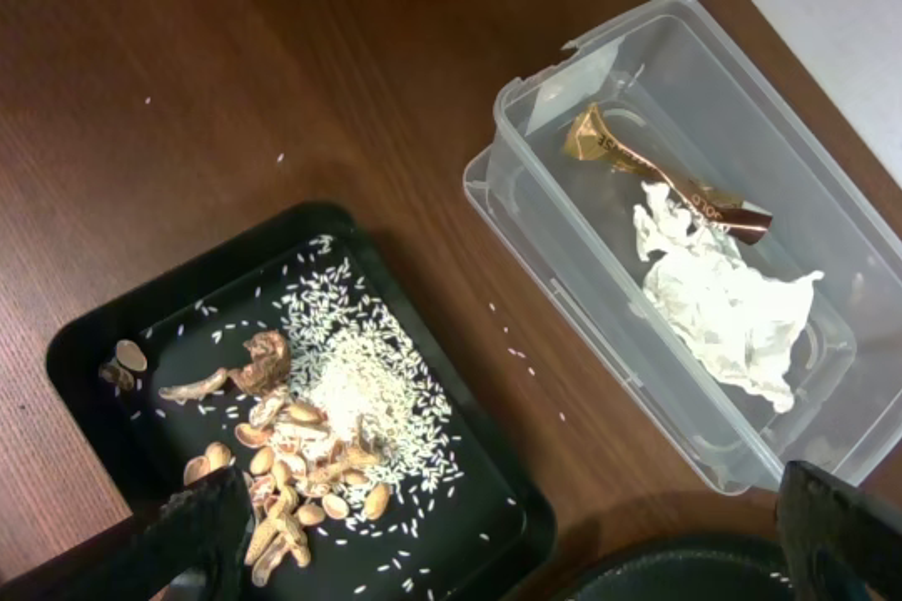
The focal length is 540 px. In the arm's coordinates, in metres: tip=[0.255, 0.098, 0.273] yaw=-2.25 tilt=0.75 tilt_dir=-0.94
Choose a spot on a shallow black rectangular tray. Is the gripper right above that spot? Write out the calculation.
Shallow black rectangular tray: pixel (84, 351)
Going straight down, the gripper lands at: (416, 461)
Error right in the image ≈ -0.198 m
Error up in the image ≈ 0.060 m
Image right, in the arm's axes = (cos(yaw), sin(yaw)) = (cos(-2.25), sin(-2.25)) = (-0.628, -0.778)
Image up, in the arm's axes = (-sin(yaw), cos(yaw)) = (0.778, -0.628)
Move = error right × image right + error up × image up = -0.198 × (-0.628, -0.778) + 0.060 × (0.778, -0.628) = (0.171, 0.116) m
New position = tip + move = (0.255, 0.098) + (0.171, 0.116) = (0.426, 0.214) m
Length of the move = √(0.171² + 0.116²) = 0.207 m
Lined up (within 0.02 m)? 0.207 ≥ 0.02, so no
